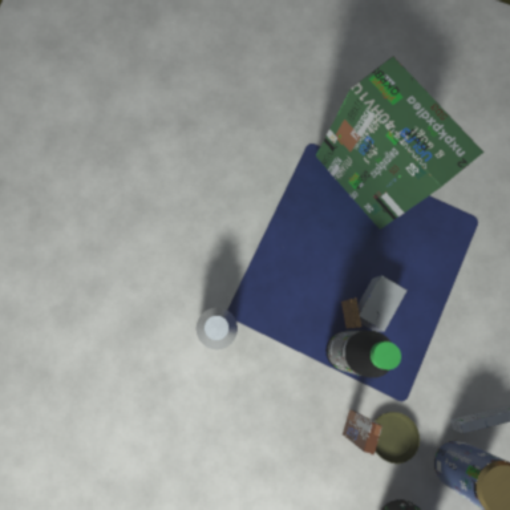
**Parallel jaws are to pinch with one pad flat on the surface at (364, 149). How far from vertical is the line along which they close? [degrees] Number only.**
90

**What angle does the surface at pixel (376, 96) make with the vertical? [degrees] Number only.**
90

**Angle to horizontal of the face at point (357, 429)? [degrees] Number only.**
90

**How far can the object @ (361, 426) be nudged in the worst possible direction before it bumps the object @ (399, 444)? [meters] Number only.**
0.020

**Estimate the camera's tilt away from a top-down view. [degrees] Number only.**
11

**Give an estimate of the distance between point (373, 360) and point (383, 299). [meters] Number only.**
0.170

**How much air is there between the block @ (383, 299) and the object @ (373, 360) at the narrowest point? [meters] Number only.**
0.020

